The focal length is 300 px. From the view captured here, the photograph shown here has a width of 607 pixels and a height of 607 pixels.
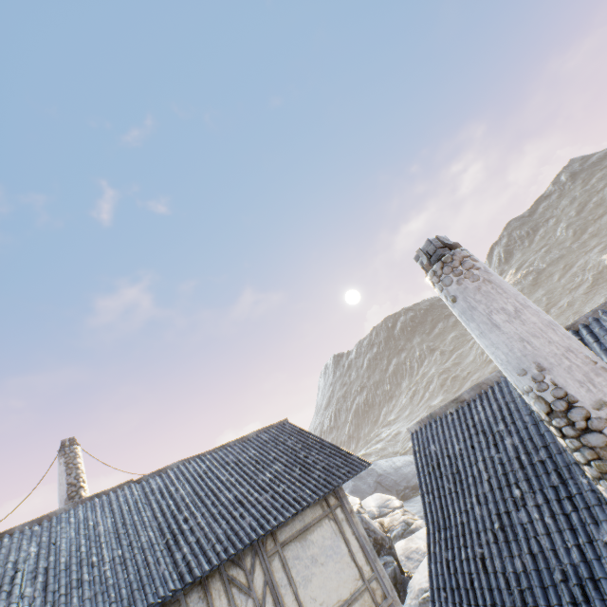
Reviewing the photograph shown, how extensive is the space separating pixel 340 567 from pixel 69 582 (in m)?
6.04

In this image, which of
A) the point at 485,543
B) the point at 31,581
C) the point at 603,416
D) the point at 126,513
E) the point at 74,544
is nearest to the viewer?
the point at 603,416

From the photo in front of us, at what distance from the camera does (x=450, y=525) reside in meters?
6.47

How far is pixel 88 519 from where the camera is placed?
7965mm

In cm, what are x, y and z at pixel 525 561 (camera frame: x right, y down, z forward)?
(365, 424, 498)

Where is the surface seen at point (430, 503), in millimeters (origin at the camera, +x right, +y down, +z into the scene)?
(3012, 4749, 7219)

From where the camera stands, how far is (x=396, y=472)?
110 ft

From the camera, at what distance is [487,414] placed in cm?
680

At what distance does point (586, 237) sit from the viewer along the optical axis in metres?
63.1

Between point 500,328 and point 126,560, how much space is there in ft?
28.4

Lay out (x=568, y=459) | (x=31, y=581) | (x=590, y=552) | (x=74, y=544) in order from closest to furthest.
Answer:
(x=590, y=552)
(x=568, y=459)
(x=31, y=581)
(x=74, y=544)

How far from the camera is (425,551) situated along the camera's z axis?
16.0m

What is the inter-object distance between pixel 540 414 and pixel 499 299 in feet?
4.93

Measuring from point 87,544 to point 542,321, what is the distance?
10286 mm

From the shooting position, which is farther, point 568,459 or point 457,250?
point 568,459

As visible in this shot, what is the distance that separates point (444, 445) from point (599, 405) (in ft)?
16.0

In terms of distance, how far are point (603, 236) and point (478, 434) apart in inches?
2967

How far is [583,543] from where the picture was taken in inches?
175

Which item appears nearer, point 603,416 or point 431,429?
point 603,416

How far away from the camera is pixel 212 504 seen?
8.24m

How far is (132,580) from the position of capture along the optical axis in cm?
607

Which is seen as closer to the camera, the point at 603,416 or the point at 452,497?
the point at 603,416

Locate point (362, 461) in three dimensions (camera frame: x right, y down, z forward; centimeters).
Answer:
(188, 501, 962)
